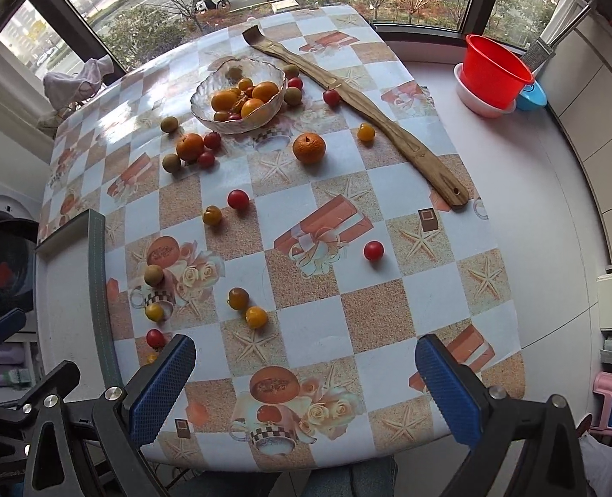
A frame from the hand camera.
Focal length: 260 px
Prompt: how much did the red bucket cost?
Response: can't tell from the photo

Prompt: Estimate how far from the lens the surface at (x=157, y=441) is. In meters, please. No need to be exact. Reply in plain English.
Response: Close to 0.23 m.

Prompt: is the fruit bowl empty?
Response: no, it has fruit in it

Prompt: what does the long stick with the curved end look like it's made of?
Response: it looks like it's made of wood.

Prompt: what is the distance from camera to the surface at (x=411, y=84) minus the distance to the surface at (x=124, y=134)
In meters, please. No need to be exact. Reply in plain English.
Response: Around -0.05 m, I think.

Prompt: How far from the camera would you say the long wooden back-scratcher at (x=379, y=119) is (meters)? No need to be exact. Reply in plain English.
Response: I'd estimate 0.29 m.

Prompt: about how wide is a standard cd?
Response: a standard cd is about 12 cm across.

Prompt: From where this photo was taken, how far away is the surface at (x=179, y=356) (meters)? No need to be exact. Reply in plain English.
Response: I'd say 0.09 m.

